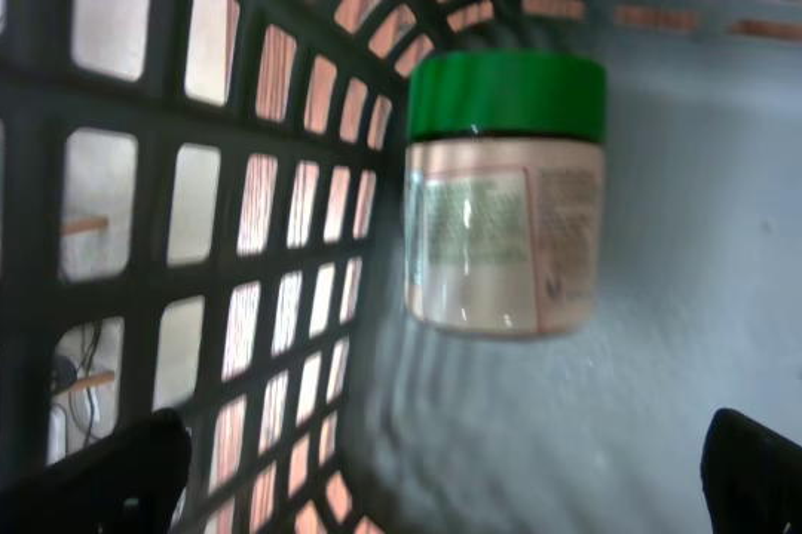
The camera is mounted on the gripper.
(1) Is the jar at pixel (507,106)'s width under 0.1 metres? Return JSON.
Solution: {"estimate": true}
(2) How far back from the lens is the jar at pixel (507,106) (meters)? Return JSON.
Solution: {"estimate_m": 0.14}
